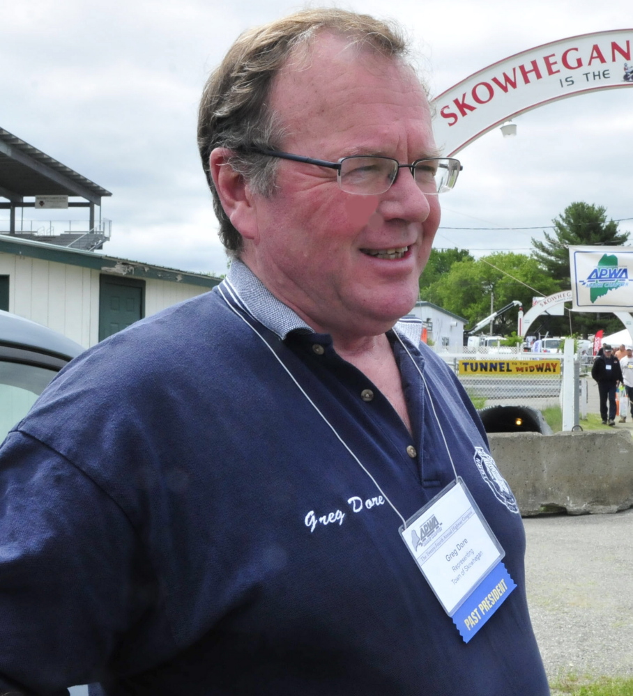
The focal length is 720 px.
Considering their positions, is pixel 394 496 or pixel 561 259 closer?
pixel 394 496

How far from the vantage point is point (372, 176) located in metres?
1.40

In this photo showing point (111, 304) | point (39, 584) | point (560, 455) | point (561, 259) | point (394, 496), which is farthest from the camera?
point (561, 259)

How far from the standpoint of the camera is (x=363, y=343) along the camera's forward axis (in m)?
1.59

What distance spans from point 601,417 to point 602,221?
6001 cm

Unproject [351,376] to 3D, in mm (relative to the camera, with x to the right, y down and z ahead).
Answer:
(67, 55, 1394)

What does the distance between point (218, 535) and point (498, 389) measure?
971 cm

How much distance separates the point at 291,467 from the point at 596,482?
6463 millimetres

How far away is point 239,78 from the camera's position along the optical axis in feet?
4.76

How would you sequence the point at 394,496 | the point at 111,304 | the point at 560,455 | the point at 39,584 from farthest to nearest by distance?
the point at 111,304, the point at 560,455, the point at 394,496, the point at 39,584

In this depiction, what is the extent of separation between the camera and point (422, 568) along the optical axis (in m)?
1.30

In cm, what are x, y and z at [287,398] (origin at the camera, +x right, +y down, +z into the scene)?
(-5, 9, 129)

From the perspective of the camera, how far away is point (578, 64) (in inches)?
294

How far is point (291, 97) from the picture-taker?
55.1 inches

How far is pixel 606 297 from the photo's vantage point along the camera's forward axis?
9234 millimetres

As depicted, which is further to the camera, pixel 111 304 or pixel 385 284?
pixel 111 304

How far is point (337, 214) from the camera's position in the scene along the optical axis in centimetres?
138

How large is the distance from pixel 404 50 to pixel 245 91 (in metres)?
0.35

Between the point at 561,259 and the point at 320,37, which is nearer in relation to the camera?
the point at 320,37

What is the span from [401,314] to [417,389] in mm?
201

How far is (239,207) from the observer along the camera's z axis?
150 cm

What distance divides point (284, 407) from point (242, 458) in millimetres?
132

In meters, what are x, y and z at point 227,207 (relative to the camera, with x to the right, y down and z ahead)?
(-0.19, -0.30, 1.52)
